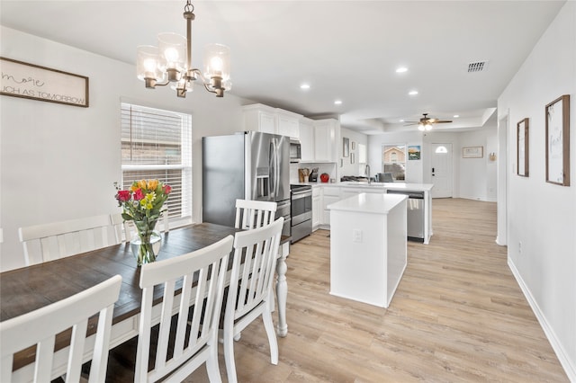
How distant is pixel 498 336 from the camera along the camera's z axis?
226 cm

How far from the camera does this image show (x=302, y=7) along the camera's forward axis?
206 cm

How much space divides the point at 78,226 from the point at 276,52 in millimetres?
2265

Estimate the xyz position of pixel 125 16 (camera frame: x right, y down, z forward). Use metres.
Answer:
(-1.22, -1.32, 2.19)

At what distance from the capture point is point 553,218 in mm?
2209

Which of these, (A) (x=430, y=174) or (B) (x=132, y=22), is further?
(A) (x=430, y=174)

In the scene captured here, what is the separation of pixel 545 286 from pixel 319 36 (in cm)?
280

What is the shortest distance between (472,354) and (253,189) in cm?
276

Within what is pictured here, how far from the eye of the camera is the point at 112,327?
44.1 inches

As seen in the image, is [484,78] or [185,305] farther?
[484,78]

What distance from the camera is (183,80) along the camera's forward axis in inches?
76.0

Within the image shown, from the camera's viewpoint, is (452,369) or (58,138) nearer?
(452,369)

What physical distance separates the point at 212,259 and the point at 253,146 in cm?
266

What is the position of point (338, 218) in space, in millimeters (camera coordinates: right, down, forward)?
(520, 272, 2975)

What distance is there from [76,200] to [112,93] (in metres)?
1.13

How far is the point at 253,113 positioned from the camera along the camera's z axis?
15.2 ft

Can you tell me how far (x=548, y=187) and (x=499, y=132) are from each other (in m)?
2.86

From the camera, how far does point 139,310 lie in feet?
3.85

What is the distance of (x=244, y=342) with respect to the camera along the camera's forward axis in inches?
87.4

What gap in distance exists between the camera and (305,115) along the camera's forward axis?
21.8 feet

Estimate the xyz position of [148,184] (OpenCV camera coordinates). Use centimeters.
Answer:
(-80, -4, 167)

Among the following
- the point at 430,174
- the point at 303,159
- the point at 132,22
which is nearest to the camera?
the point at 132,22

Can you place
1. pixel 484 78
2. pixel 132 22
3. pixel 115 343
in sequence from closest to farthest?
pixel 115 343 → pixel 132 22 → pixel 484 78
